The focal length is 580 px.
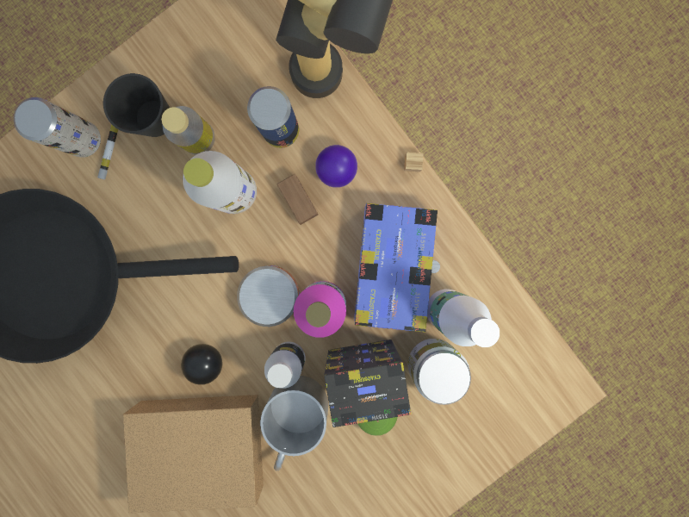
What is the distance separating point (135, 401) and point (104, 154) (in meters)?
0.357

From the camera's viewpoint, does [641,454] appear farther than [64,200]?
Yes

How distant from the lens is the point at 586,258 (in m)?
1.486

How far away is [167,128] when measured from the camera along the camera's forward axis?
2.351ft

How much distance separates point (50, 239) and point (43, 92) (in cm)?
83.9

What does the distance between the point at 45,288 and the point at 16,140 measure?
8.56 inches

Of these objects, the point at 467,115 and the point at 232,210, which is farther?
the point at 467,115

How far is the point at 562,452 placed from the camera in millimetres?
1494

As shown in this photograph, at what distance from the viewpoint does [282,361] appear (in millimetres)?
737

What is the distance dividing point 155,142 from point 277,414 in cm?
43.0

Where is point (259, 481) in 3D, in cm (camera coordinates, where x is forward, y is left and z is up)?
(80.9, 11.9, -31.2)

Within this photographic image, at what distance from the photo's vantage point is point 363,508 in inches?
33.08

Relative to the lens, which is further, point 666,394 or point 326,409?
point 666,394

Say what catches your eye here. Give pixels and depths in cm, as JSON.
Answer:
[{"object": "bottle", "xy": [285, 364], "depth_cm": 72.4}, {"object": "block", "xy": [297, 199], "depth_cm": 80.0}, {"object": "ball", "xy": [336, 165], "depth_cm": 77.4}, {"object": "jar", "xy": [439, 371], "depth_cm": 74.1}]

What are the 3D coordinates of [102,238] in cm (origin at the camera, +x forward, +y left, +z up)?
(81.7, 34.3, 2.9)

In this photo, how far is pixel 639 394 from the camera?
4.892 ft

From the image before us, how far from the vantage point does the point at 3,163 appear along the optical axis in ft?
2.733

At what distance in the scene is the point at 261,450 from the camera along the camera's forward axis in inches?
32.98
